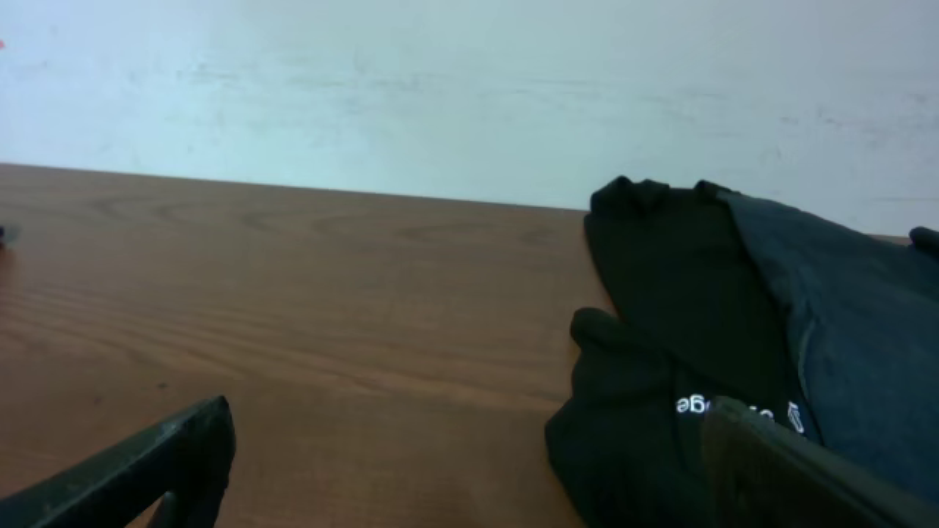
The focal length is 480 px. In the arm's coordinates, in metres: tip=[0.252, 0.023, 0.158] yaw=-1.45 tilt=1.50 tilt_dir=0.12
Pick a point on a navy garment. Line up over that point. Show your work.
Navy garment: at (851, 323)
Spot straight below the gripper: below the picture
Offset right in the picture: about 0.239 m
Offset up in the picture: about 0.174 m
Picture right, in the arm's axes = (cos(yaw), sin(yaw)) = (cos(-1.45), sin(-1.45)) = (0.121, -0.993)
Picture up, in the arm's axes = (-sin(yaw), cos(yaw)) = (0.993, 0.121)
Move = offset right * picture right + offset up * picture up = 0.239 * (0.121, -0.993) + 0.174 * (0.993, 0.121) = (0.202, -0.216) m
New position = tip + move = (0.252, 0.023) + (0.202, -0.216) = (0.454, -0.193) m
Distance to move = sqrt(0.202^2 + (-0.216)^2) = 0.296 m
Lined up already (within 0.02 m)? 0.296 >= 0.02, so no
